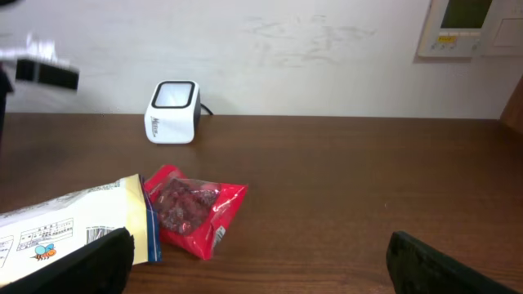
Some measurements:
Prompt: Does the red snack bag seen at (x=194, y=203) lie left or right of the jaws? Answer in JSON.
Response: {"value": "left"}

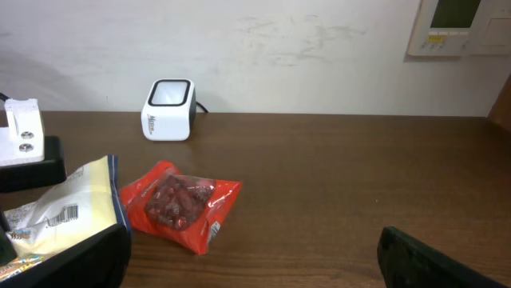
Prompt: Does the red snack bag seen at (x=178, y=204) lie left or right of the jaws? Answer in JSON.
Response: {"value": "left"}

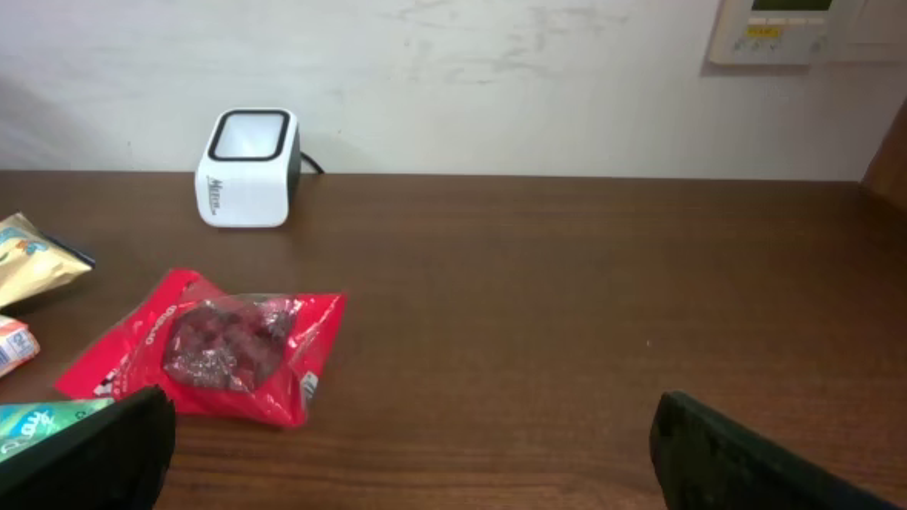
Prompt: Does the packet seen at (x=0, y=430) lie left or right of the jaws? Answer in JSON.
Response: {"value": "left"}

